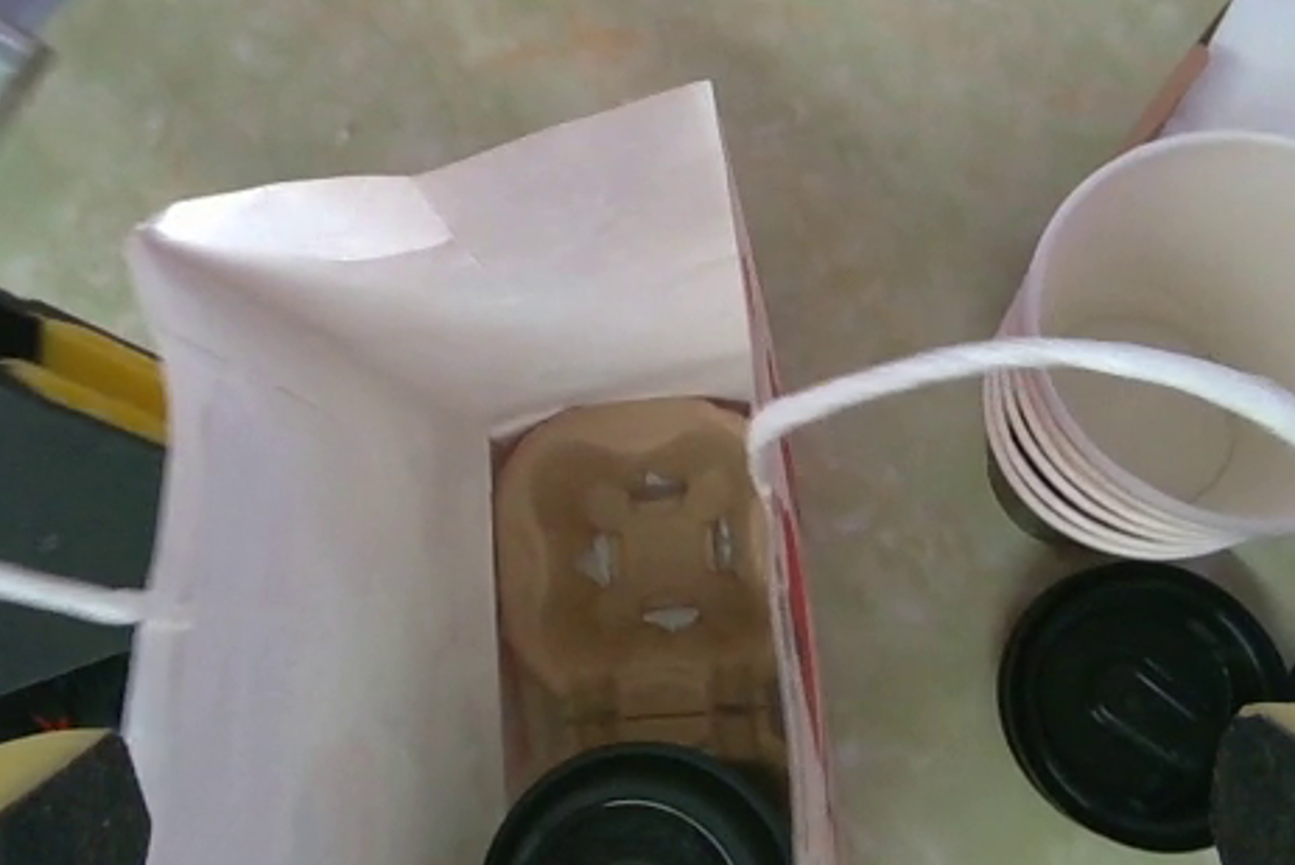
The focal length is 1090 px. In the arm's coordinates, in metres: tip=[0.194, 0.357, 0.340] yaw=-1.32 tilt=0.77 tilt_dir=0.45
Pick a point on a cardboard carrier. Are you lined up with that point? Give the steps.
Cardboard carrier: at (627, 536)
Where the gripper would land if lowered straight down: (844, 716)
Error right in the picture ≈ -0.070 m
Error up in the picture ≈ 0.063 m
Picture right, in the arm's axes = (cos(yaw), sin(yaw)) = (cos(-1.32), sin(-1.32)) = (0.248, -0.969)
Picture up, in the arm's axes = (-sin(yaw), cos(yaw)) = (0.969, 0.248)
Move = error right × picture right + error up × picture up = -0.070 × (0.248, -0.969) + 0.063 × (0.969, 0.248) = (0.044, 0.083) m
New position = tip + move = (0.194, 0.357) + (0.044, 0.083) = (0.238, 0.440) m
Length of the move = √(0.044² + 0.083²) = 0.094 m
Lined up (within 0.02 m)? 0.094 ≥ 0.02, so no
